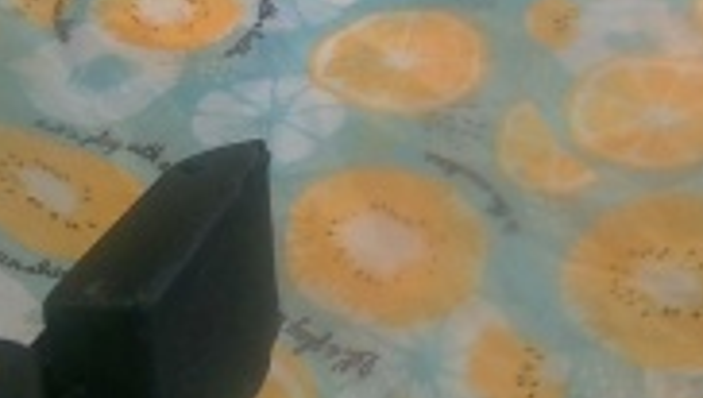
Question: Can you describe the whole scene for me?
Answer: The view looks onto a pale blue-green surface printed with orange and yellow fruit slices, white shapes and dark script lettering. A dark, angular piece, probably part of the gripper, comes in from the lower left. The picture is rather blurry.

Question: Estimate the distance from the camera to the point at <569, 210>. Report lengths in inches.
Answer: 8.0

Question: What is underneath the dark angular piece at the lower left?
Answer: A surface with a printed fruit pattern is beneath it in the view.

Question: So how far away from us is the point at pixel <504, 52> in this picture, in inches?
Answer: 9.5

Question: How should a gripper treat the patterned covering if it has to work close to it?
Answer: It should approach slowly and avoid pressing or dragging, so that the covering isn't scratched or bunched up if it is loose.

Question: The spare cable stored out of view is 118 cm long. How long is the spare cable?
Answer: The spare cable is 118 cm long.

